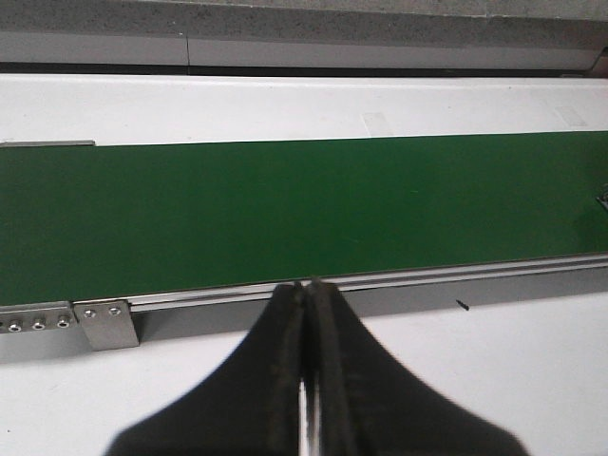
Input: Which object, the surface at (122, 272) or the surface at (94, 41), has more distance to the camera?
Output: surface at (94, 41)
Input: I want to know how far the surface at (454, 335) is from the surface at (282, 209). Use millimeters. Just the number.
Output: 183
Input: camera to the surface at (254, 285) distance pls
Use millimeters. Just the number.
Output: 331
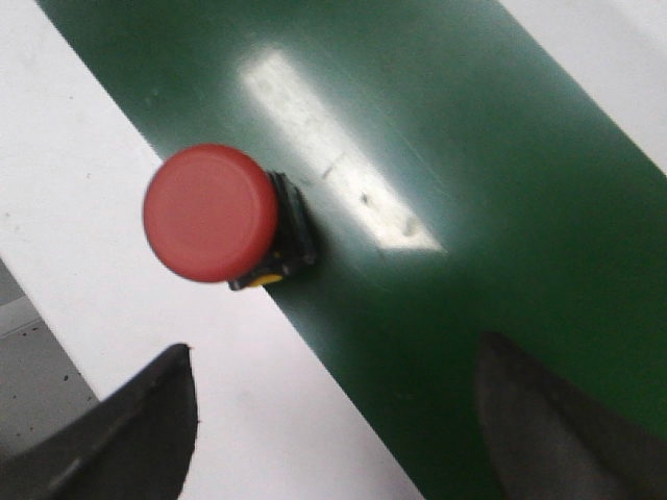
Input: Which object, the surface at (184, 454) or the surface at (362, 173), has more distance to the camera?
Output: surface at (362, 173)
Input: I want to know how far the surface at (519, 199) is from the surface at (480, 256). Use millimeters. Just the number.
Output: 27
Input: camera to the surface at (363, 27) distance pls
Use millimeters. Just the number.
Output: 217
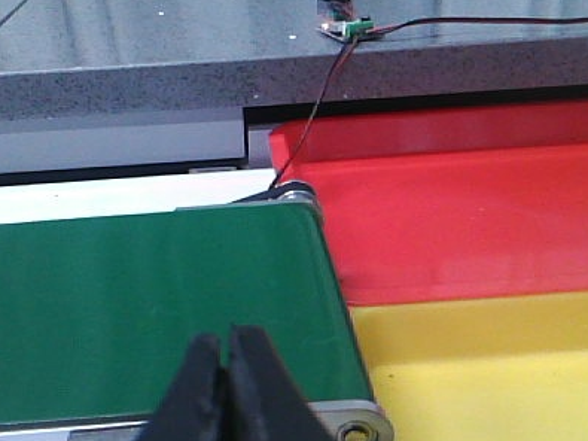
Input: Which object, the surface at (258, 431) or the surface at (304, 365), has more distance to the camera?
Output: surface at (304, 365)
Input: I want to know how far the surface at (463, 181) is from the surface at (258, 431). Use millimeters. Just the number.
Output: 506
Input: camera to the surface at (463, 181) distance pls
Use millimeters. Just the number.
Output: 569
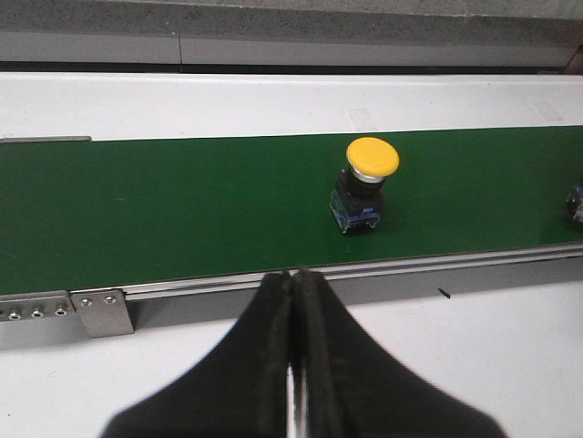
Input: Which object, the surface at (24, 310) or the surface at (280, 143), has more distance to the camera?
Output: surface at (280, 143)
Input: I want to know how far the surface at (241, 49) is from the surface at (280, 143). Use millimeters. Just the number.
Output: 213
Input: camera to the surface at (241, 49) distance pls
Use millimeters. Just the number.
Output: 579
